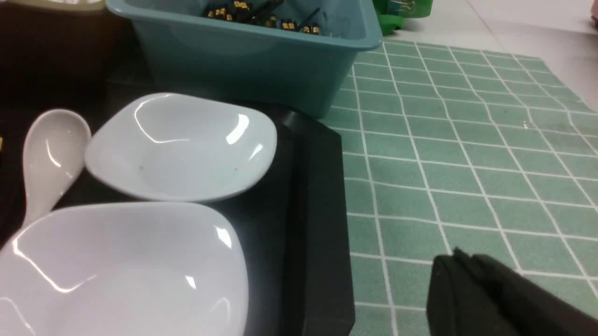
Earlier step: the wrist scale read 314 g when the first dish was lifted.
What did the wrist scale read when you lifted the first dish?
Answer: The wrist scale read 314 g.
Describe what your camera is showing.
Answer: Shiny white dishes and a white spoon-like utensil sit on a dark surface beside a green tiled countertop, with a blue-grey bin holding some items behind them and a dark blurry shape at the lower right.
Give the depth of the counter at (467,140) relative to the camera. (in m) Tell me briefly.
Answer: 0.442m.
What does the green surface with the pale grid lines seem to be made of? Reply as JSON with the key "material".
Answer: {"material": "ceramic tile"}
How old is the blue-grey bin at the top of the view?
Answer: Can't tell from the photo.
